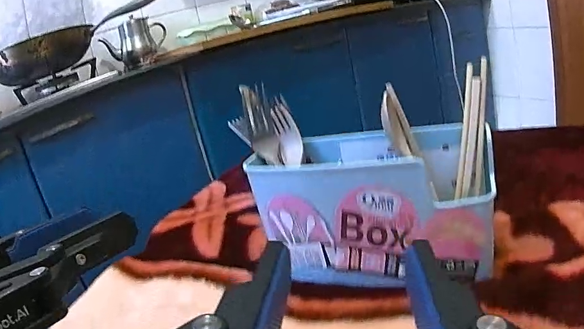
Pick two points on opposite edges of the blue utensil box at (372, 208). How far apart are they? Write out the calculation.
Physical size: about 12.9 cm
Endpoints: (366, 132), (380, 287)
Apparent size = sqrt((380 - 366)^2 + (287 - 132)^2) = 156 px
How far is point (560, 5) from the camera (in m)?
1.178
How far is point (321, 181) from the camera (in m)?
0.284
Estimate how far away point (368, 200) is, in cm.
28.0
